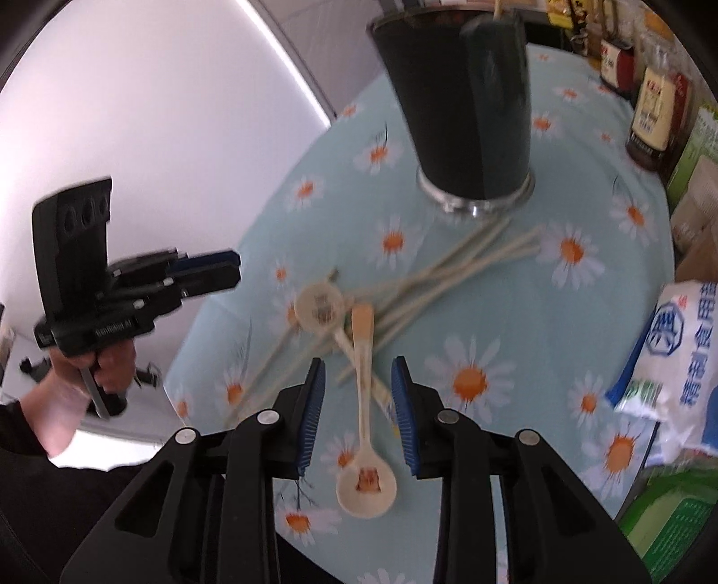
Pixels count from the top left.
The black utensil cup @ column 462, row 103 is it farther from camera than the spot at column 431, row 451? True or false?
true

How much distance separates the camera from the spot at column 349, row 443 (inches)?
About 7.1 inches from the camera.

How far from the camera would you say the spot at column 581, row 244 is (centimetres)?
About 16.4 centimetres from the camera.

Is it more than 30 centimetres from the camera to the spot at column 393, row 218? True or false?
false

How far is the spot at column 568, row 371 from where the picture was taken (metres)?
Approximately 0.139 metres.

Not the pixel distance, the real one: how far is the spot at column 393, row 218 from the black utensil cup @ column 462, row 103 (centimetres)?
I get 13.1 centimetres.

